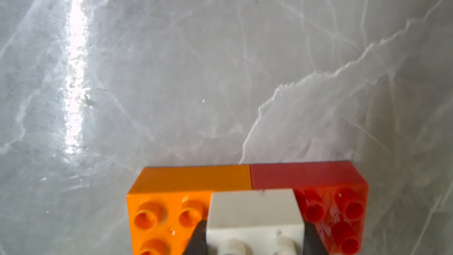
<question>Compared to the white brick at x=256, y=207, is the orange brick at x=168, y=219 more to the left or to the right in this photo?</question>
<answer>left</answer>
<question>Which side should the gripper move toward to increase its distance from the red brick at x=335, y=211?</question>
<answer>left</answer>
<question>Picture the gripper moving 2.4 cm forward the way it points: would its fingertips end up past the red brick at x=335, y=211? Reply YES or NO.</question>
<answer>YES</answer>
